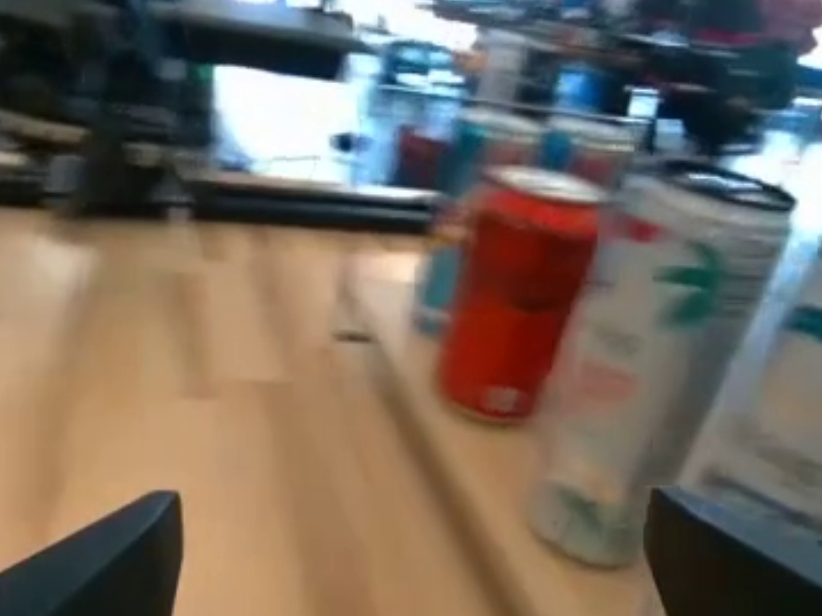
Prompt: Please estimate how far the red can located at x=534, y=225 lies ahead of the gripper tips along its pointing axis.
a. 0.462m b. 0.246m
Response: b

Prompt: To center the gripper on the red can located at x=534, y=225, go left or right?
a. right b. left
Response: a

